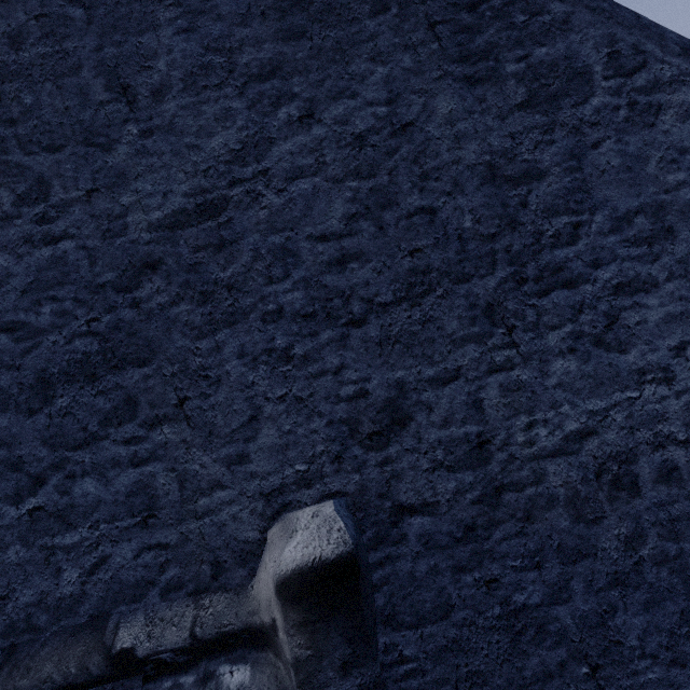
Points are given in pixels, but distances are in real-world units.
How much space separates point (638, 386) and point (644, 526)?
0.77 meters

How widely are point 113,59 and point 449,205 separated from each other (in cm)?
221

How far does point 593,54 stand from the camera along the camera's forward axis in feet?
6.83

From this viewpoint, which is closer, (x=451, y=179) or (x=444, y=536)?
(x=444, y=536)

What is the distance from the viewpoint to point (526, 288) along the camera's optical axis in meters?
1.98

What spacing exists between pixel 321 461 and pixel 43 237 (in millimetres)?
2062

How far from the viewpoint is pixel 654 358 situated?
195cm

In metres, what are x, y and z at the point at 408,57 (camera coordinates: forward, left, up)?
(2.08, -0.38, 1.74)

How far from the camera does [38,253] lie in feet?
6.54

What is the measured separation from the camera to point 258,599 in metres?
1.80

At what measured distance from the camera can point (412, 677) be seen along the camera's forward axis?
1859 mm

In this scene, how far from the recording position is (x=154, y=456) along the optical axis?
1.92 m

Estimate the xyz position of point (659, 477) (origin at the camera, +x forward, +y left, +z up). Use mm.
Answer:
(1920, -1749, -735)

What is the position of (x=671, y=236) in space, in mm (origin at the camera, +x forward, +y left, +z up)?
(2002, -1892, 629)

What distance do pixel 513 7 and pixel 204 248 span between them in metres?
2.38

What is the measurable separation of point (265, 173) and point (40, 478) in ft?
6.98

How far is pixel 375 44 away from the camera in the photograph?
2.09m

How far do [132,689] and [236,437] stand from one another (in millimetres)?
1441

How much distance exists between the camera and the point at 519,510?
1912 mm
